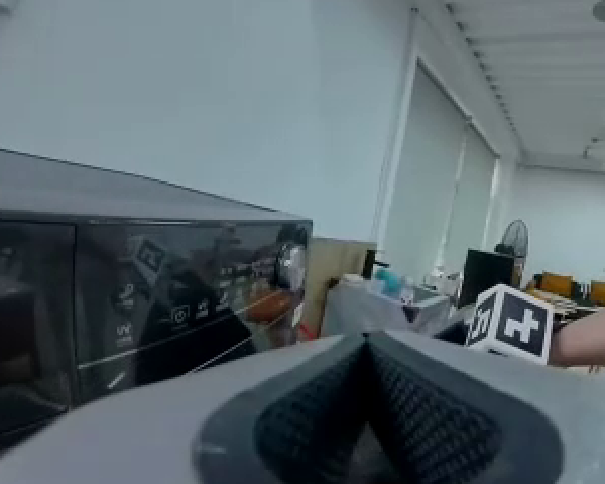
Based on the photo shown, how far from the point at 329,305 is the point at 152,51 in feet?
4.62

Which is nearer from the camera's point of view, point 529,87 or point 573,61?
point 573,61

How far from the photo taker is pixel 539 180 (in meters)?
4.44

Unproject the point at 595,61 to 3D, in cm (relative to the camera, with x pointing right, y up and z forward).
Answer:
(259.3, 153.6, 161.3)

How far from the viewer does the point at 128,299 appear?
20.9 centimetres

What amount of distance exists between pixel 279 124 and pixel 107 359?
1.22 m

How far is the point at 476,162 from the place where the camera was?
3.77m

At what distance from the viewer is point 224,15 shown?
95.8cm

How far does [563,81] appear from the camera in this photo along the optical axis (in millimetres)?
2129

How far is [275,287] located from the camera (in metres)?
0.42

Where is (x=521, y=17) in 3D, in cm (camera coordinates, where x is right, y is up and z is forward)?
(166.6, 172.2, 155.6)

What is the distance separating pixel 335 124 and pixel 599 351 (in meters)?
1.49

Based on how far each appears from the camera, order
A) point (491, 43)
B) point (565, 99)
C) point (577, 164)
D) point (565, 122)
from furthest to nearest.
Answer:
point (577, 164) > point (565, 122) > point (565, 99) > point (491, 43)

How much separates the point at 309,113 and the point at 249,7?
55.3cm

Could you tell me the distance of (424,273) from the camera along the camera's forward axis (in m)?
3.26

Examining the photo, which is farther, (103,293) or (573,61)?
(573,61)

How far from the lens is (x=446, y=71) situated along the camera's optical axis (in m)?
2.38

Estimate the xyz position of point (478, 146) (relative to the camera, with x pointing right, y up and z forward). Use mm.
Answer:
(2517, 1329, 3719)

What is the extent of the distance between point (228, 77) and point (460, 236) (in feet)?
12.53

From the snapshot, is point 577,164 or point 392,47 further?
point 577,164

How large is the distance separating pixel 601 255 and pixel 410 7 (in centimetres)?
516.3

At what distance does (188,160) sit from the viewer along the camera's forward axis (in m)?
1.06

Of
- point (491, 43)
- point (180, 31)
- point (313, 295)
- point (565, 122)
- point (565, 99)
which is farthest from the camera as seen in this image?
point (565, 122)
